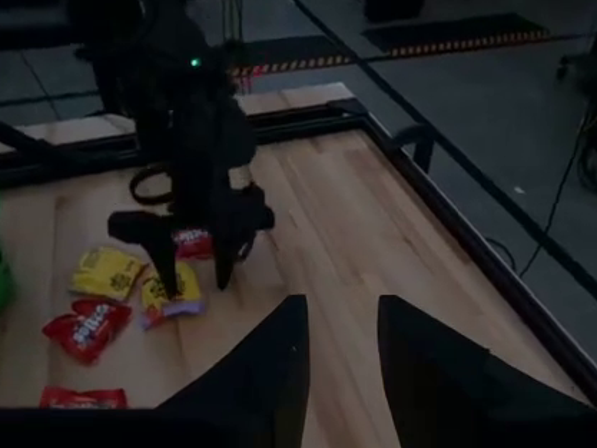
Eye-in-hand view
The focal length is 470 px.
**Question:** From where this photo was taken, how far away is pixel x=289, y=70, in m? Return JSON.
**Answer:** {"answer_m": 3.03}

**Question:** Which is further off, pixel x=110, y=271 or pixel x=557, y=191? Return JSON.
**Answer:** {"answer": "pixel x=557, y=191"}

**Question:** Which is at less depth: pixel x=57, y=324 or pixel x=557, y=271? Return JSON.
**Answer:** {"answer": "pixel x=57, y=324"}

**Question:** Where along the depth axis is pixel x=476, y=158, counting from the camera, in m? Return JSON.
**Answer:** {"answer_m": 2.33}

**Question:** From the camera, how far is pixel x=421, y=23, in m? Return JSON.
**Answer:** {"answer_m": 3.66}

